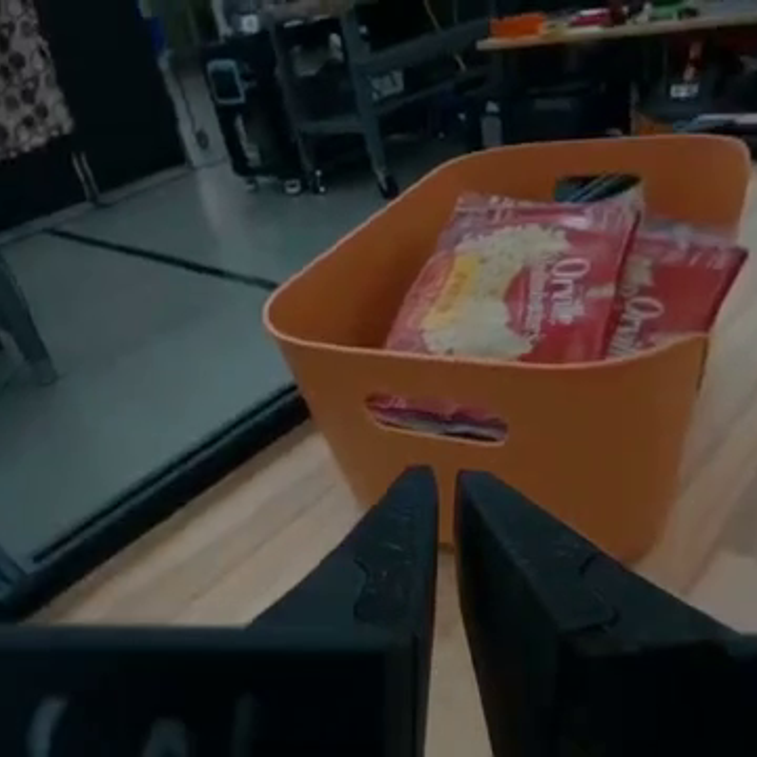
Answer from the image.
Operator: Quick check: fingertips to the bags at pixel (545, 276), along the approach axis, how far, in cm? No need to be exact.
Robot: Approx. 22 centimetres.
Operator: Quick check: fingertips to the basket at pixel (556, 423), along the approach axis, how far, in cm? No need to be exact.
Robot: Approx. 12 centimetres.
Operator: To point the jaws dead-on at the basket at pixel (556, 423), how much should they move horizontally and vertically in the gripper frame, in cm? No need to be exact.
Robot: Move 5 centimetres to the right and 4 centimetres down.
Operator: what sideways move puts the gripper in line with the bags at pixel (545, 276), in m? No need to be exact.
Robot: 0.06 metres to the right or so.
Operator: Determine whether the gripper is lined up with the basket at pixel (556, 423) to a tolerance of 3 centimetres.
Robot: no
